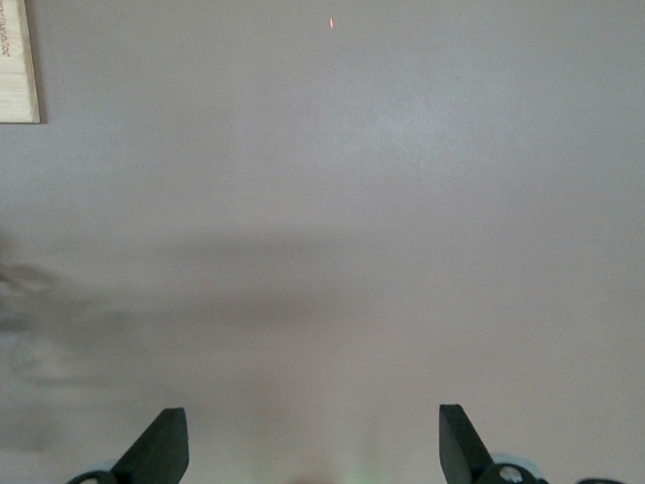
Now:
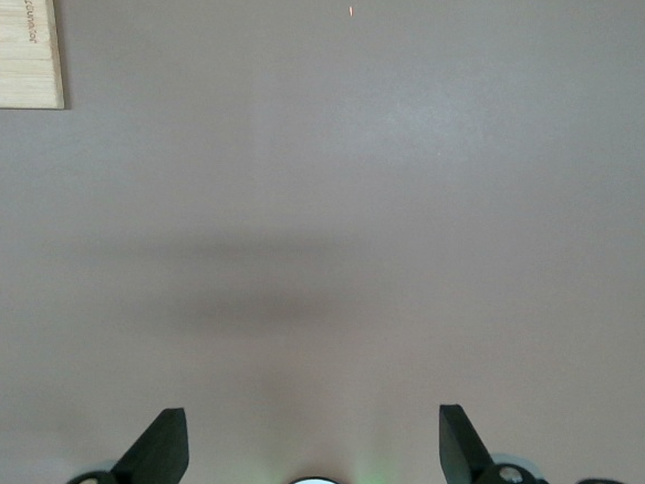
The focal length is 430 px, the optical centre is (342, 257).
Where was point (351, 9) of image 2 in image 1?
[331, 21]
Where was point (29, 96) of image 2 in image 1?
[2, 111]
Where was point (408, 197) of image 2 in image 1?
[392, 208]
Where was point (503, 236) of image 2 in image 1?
[487, 245]
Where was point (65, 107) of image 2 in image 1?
[41, 122]
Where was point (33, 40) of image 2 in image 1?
[6, 53]
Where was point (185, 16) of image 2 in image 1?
[163, 28]
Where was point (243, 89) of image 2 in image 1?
[224, 101]
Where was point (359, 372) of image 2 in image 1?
[346, 384]
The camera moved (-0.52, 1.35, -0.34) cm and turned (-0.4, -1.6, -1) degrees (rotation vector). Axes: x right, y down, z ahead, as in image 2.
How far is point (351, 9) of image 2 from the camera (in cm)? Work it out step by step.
Same point in image 1: (331, 21)
Lens distortion: small
Without the rotation = (331, 21) rotated by (0.4, 1.6, 1) degrees = (347, 17)
Disparity in y = 17 - 9 = 8 px, too small to triangulate
Depth by eye ~ 58.5 cm
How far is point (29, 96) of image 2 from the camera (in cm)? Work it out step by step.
Same point in image 1: (2, 111)
Lens distortion: small
Without the rotation = (2, 111) rotated by (0.4, 1.6, 1) degrees = (23, 105)
Disparity in y = 105 - 96 = 9 px, too small to triangulate
Depth by eye ~ 61.4 cm
